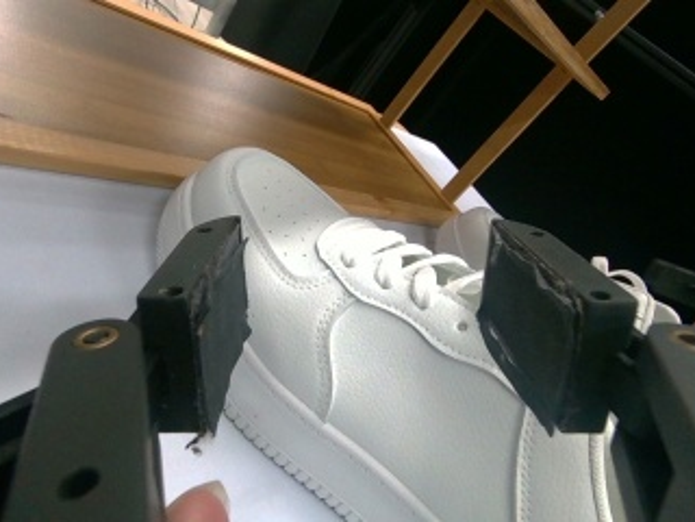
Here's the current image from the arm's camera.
I'm checking: the surface at <607, 240> further than 70 cm from the camera? Yes or no?
Answer:
yes
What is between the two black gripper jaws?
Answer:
A white shoe
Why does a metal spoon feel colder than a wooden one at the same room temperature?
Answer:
Metal conducts heat away from your hand faster than wood does.
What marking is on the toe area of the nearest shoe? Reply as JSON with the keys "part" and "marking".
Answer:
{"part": "toe", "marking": "small round holes"}
Compare the surface at <491, 314> with the surface at <166, 218>: which one is closer to the camera? Reply in plain English.
Answer:
The closer one is the surface at <491, 314>.
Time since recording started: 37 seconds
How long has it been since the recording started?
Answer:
It has been 37 seconds since the recording started.
What is the distance between the camera and the wooden rack near <146, 103> (centimetres)? Reply in plain English.
Answer:
The wooden rack near <146, 103> sits about 30.0 cm away.
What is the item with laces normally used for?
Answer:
Wearing on the foot
